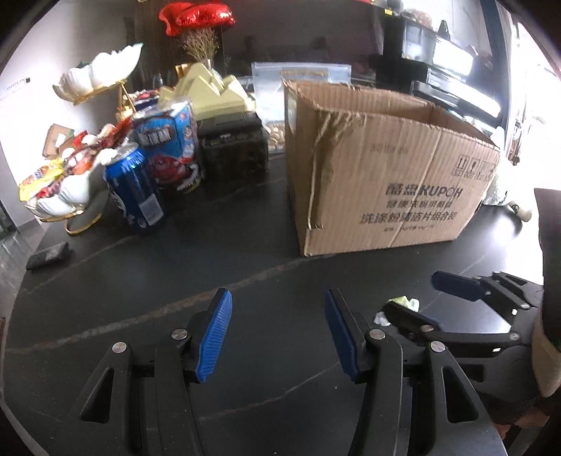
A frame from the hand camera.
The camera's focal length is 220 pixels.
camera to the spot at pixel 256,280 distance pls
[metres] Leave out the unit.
0.208
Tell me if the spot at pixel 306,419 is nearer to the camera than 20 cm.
Yes.
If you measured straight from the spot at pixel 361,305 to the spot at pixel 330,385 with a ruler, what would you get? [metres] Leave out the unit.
0.079
